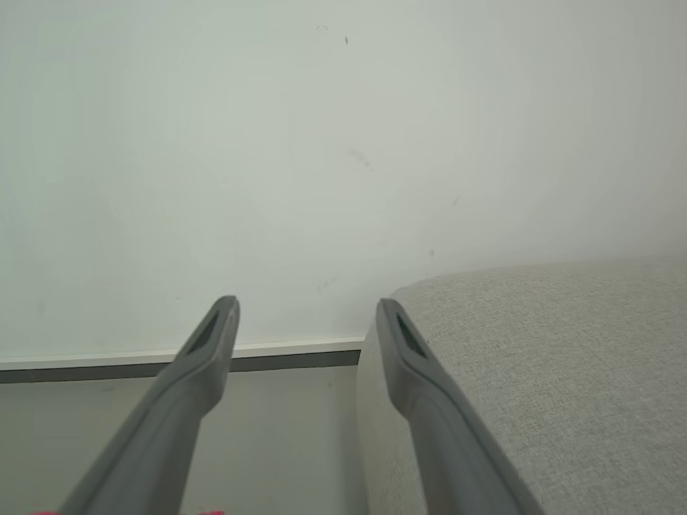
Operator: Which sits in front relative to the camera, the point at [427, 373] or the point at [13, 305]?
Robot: The point at [427, 373].
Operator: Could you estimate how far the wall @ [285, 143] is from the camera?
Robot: 0.556m.
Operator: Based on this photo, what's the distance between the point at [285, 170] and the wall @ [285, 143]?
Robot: 0.042m.
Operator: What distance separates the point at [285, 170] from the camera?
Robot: 0.574m.
